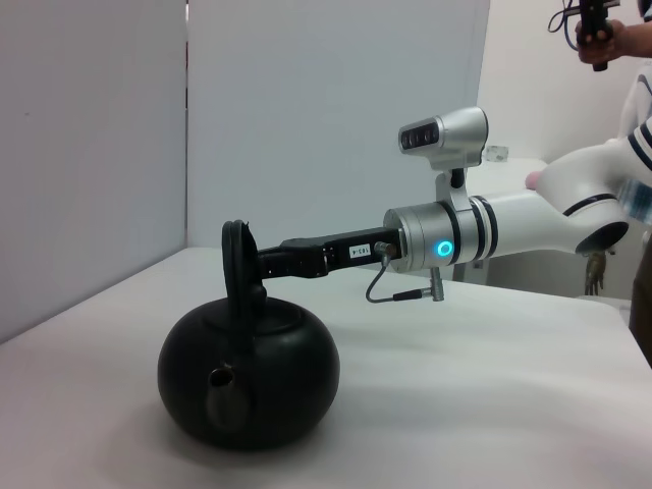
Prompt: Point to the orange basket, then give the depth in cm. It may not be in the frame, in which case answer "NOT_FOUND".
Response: NOT_FOUND

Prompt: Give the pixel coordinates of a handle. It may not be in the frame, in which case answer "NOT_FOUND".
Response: (x=237, y=265)

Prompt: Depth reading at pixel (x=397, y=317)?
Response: Pixel (x=397, y=317) sits about 71.4 centimeters away.

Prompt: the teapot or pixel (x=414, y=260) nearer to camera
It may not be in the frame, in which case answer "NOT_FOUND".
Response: I'd say the teapot.

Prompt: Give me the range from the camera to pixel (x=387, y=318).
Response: 70.9 centimeters.

